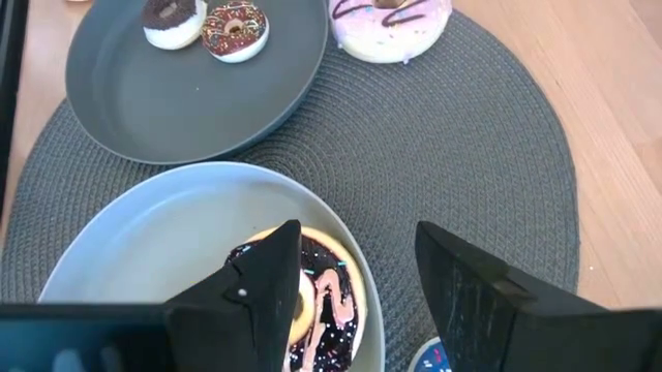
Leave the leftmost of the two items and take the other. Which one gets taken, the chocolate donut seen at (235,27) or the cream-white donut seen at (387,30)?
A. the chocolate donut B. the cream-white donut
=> B
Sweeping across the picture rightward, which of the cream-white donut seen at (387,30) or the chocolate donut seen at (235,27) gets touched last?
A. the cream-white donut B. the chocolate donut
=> A
